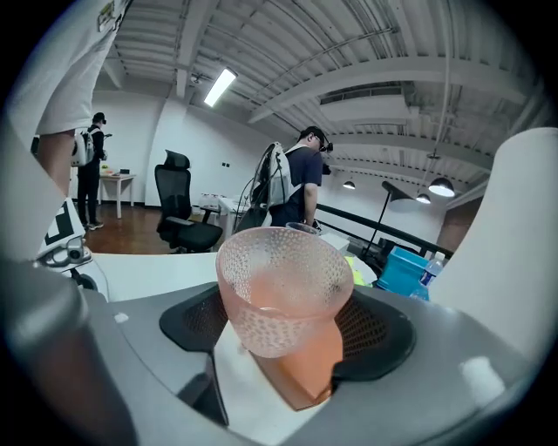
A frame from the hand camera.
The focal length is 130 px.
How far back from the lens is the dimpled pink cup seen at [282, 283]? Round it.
Approx. 4 inches.
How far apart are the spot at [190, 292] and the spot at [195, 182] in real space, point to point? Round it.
Approx. 148 inches.
